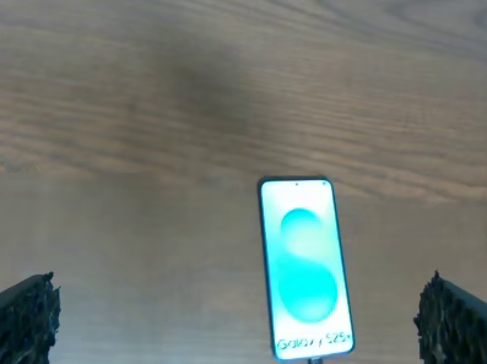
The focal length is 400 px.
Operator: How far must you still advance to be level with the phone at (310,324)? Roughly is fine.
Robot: roughly 0.18m
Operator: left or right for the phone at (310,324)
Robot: right
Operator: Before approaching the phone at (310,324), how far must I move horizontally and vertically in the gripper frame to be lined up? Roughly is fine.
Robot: 0.06m to the right / 0.21m down
